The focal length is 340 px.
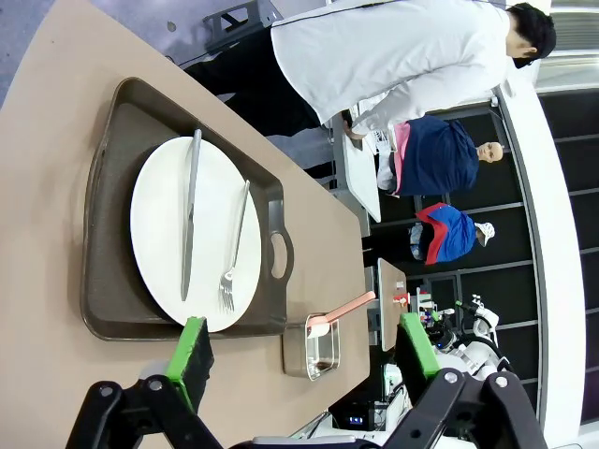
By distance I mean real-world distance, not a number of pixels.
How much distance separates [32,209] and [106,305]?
121 millimetres

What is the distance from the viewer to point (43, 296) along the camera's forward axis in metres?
0.236

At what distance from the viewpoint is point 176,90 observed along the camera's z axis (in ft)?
1.434

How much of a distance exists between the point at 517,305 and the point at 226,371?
4.845 m

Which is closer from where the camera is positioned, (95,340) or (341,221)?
(95,340)

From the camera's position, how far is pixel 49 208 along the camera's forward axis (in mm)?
253

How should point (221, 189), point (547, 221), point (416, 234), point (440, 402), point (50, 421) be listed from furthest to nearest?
point (547, 221), point (416, 234), point (221, 189), point (50, 421), point (440, 402)

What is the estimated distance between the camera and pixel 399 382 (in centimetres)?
197.8

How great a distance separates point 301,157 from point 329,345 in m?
2.687

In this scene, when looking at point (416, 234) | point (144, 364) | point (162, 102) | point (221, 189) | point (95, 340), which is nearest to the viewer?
point (95, 340)

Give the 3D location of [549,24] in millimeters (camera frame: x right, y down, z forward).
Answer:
(876, -714, 785)

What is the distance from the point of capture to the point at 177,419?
7.7 centimetres

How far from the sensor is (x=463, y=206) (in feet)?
15.325

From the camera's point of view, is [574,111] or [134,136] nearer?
[134,136]

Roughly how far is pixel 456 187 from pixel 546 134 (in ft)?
11.132

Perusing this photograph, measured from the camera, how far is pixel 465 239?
3.050 metres

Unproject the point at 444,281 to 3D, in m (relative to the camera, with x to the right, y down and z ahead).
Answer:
(2.110, 0.746, 4.586)

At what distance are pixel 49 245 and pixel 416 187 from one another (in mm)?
2325

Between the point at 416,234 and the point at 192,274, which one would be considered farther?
the point at 416,234

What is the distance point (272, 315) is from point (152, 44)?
1.685m

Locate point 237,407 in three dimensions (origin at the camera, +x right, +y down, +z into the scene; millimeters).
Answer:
(-92, 267, 457)

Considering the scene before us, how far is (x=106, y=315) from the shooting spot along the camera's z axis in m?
0.296

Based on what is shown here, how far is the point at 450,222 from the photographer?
9.808ft
